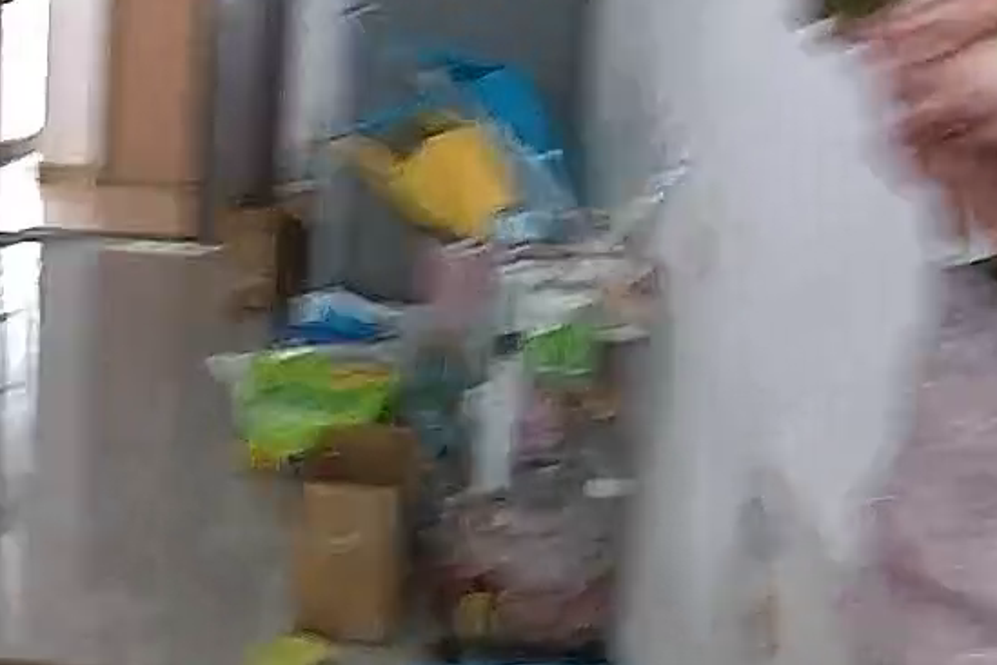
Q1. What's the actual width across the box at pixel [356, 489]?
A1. ~18 centimeters.

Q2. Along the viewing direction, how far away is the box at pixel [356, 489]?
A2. ~215 centimeters.

